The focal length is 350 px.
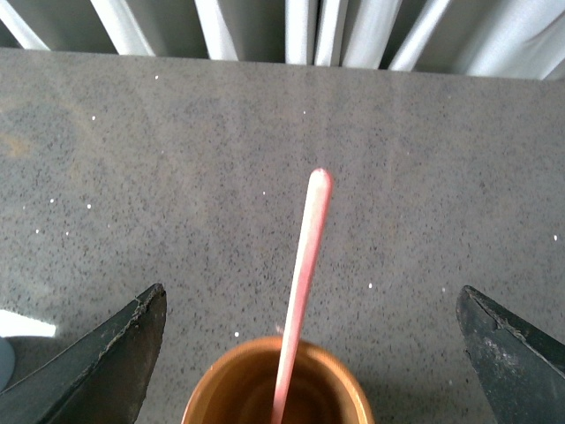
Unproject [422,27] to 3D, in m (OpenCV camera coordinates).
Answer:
(0.151, -0.203, 0.377)

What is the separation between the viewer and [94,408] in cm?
6.7

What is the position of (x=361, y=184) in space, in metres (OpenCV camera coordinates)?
(0.079, -0.032, 0.352)

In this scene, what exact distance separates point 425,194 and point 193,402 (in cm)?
28.3

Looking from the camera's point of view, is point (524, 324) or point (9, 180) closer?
point (524, 324)

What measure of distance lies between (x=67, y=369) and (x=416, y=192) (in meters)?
0.333

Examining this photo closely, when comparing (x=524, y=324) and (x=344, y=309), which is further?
(x=344, y=309)

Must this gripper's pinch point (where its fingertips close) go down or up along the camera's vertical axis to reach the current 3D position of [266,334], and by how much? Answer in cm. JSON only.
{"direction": "down", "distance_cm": 7.4}

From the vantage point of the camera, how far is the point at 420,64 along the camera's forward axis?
1.386ft

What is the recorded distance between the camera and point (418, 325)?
0.284m

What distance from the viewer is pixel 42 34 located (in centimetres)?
45.4

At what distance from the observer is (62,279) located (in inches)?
12.31

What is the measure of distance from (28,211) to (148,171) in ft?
0.404

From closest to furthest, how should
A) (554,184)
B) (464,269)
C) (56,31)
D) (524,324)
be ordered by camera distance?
(524,324), (464,269), (554,184), (56,31)

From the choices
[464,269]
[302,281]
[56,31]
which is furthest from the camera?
[56,31]

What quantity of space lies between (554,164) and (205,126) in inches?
14.60

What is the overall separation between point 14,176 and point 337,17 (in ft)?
1.262

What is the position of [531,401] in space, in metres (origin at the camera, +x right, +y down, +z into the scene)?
(0.053, 0.039, 0.074)

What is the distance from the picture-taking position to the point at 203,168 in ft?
1.206

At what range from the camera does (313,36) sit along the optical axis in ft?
1.359

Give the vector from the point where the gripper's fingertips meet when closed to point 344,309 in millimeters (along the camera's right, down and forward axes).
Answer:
(44, 55, 191)

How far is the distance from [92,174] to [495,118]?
443 mm

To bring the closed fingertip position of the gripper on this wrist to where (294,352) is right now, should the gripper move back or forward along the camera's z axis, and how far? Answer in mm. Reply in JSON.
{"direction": "forward", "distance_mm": 52}

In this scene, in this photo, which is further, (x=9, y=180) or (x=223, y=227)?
(x=9, y=180)

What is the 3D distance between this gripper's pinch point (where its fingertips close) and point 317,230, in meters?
0.024

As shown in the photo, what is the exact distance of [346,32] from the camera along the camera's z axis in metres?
0.406

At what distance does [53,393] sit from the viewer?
6.0 cm
